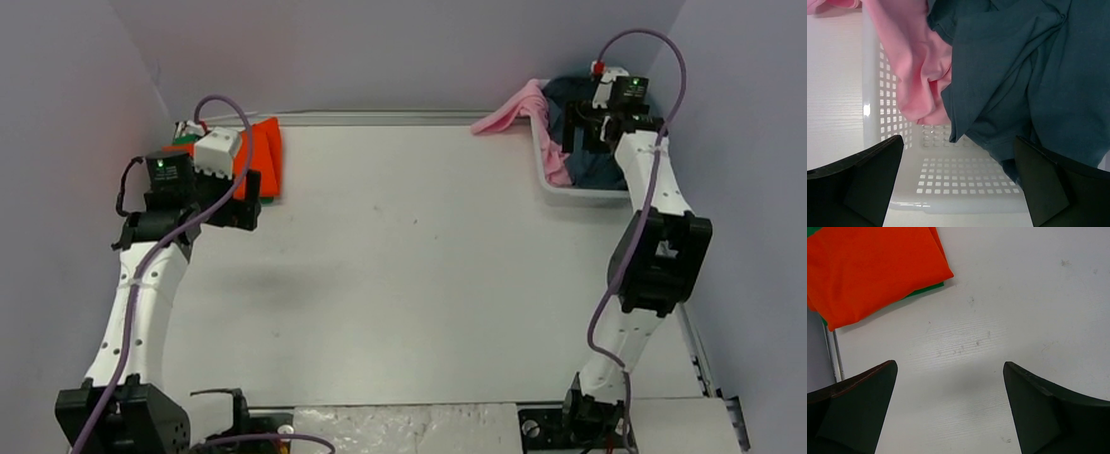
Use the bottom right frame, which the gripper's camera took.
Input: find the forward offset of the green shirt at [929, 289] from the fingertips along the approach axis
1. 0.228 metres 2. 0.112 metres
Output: 1. 0.228 metres
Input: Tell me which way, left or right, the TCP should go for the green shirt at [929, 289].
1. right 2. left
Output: 2. left
